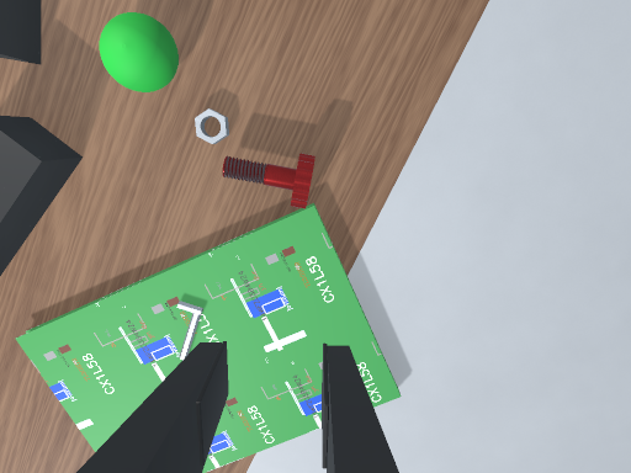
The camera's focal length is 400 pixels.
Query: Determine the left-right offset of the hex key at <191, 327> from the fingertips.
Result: Left: 6.3 cm.
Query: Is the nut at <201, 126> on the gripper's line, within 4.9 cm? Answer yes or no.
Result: No.
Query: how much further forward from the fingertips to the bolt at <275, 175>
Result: 11.7 cm.
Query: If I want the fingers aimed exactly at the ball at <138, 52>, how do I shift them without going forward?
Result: Left: 7.0 cm, then up: 9.5 cm.
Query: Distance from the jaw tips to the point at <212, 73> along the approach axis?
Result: 13.7 cm.
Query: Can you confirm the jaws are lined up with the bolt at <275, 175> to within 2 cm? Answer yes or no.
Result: No.
